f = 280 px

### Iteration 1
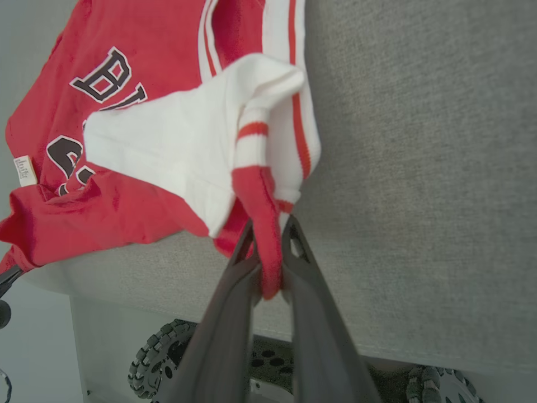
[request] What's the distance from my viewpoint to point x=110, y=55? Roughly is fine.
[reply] 185mm.
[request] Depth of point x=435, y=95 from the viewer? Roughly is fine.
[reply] 97mm.
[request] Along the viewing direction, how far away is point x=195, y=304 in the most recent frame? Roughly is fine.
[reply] 208mm.
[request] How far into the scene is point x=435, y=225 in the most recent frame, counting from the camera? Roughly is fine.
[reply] 104mm.

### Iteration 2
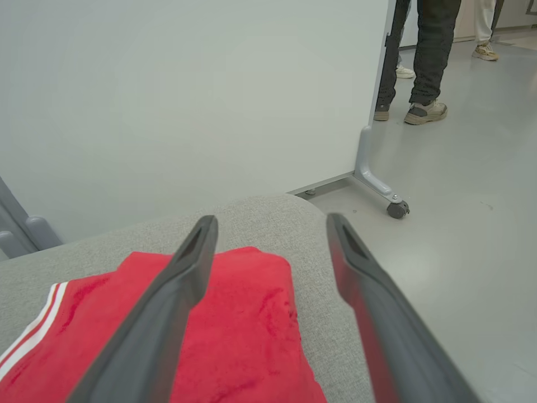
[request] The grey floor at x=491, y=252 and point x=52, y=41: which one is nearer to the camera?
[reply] Point x=52, y=41.
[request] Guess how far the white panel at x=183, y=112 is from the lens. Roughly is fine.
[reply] 587mm.
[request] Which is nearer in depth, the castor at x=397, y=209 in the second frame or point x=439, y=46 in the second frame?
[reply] The castor at x=397, y=209 in the second frame.
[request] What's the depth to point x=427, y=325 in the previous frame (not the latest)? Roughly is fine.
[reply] 118mm.

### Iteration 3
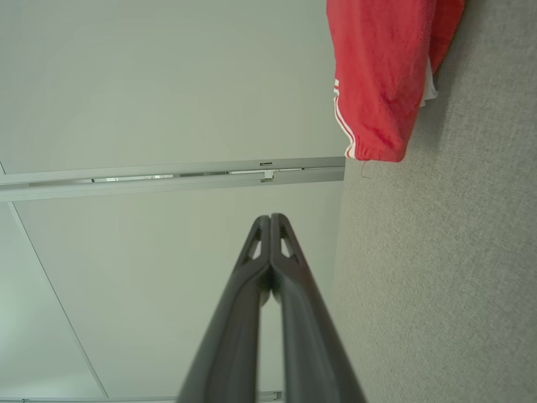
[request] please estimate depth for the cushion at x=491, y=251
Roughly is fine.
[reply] 149mm.
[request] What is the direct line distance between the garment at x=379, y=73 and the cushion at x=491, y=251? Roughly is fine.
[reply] 117mm.
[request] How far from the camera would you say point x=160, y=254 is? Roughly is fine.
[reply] 547mm.
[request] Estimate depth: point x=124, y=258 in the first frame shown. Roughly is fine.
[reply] 249mm.
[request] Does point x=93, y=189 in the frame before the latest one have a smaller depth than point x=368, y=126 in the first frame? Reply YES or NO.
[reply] NO.
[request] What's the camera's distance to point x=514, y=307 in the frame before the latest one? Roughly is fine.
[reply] 615mm.
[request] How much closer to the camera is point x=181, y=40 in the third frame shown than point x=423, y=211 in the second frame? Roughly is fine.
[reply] 472mm.
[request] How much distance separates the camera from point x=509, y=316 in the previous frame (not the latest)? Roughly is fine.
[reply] 602mm.
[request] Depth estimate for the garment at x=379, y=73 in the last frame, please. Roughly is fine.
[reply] 162mm.
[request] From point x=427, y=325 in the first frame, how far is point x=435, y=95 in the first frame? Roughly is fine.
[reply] 93mm.
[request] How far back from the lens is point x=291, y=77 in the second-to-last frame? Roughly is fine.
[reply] 652mm.
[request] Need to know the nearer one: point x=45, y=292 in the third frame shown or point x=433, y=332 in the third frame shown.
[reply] Point x=433, y=332 in the third frame shown.
